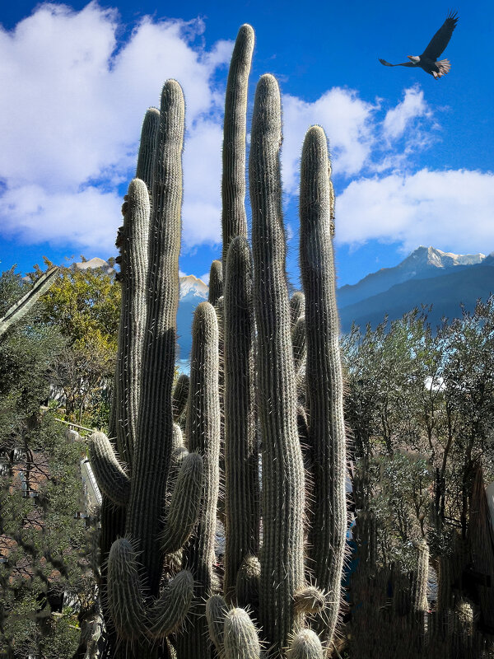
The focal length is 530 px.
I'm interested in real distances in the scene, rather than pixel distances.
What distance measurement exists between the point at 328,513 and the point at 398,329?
372 cm

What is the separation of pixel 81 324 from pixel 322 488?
15603mm

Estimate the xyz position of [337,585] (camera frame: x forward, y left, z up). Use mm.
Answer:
(3533, -611, -1717)

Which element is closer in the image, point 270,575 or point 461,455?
point 270,575

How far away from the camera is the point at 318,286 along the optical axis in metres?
3.79

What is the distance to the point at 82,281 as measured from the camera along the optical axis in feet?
60.9

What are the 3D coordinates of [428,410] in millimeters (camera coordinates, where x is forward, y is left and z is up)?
(6484, -2238, -1000)

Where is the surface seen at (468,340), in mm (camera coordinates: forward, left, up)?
(6207, -2608, -131)

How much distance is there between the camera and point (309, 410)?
3.72 m

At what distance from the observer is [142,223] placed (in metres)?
4.61

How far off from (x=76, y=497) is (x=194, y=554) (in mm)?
4630

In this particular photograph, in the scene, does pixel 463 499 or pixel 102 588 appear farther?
pixel 463 499

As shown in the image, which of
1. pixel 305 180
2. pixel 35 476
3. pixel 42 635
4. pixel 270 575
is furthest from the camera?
pixel 35 476

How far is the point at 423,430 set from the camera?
6770 mm

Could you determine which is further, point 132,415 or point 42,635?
point 42,635

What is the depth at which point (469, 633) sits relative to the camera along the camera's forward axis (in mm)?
3965

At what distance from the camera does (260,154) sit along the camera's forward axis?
3.88m

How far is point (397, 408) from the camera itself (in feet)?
21.1

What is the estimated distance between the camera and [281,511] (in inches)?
130

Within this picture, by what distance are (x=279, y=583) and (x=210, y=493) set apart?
2.67 ft

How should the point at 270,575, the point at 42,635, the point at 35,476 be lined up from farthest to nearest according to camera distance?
1. the point at 35,476
2. the point at 42,635
3. the point at 270,575

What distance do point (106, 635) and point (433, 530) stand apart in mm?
3797

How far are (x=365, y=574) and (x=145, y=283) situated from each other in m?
3.02
